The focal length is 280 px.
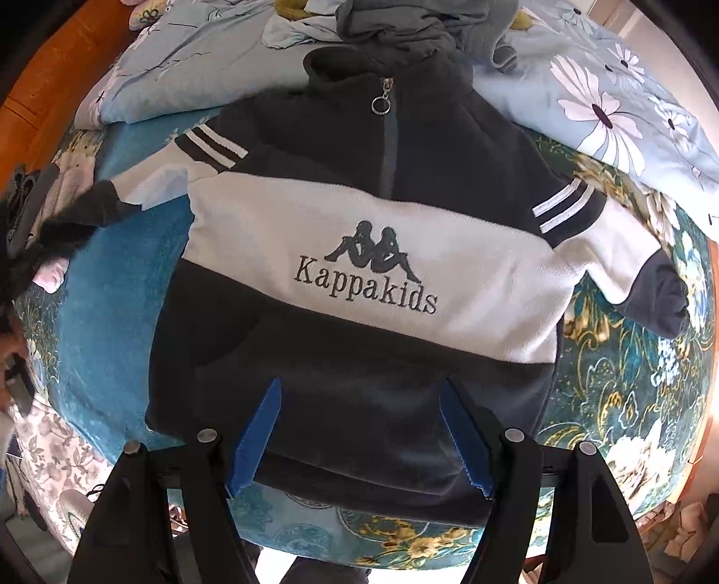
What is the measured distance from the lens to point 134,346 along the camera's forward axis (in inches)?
10.18

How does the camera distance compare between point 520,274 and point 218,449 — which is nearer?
point 218,449

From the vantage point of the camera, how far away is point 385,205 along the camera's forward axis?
0.784ft

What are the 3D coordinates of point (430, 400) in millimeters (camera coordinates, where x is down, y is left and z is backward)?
(79, -60, -219)

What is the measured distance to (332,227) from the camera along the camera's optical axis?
0.799 ft

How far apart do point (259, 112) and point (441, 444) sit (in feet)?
1.35

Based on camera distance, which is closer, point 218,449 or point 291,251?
point 218,449

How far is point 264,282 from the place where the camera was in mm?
243

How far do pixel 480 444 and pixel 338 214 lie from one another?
0.725 ft

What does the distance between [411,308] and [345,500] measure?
0.20 metres

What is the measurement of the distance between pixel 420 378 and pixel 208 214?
259 mm

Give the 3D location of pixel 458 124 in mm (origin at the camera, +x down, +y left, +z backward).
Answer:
(-179, -98, -214)

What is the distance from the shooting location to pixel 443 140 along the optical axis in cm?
22.1

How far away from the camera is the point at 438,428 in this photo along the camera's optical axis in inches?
8.31

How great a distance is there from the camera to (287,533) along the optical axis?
21.4 centimetres

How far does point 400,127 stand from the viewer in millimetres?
226

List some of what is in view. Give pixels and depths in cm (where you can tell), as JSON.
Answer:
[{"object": "fleece pullover", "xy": [359, 279], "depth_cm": 24.1}, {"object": "floral quilt", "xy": [606, 103]}, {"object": "bed", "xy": [112, 314]}]

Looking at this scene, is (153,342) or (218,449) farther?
(153,342)
